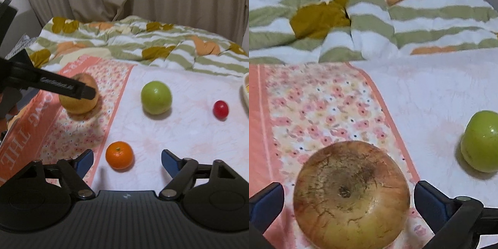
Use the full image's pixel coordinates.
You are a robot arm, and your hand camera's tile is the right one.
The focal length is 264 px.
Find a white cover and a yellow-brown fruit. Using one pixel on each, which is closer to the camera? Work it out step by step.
White cover: pixel (438, 92), depth ≈ 27.5 cm
Yellow-brown fruit: pixel (350, 198), depth ≈ 13.1 cm
Depths: 13.1 < 27.5
Closer to the camera: yellow-brown fruit
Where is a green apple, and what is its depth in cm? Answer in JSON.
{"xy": [488, 141], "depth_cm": 19.1}
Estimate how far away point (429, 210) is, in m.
0.123
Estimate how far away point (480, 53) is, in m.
0.361
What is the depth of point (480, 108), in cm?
26.9
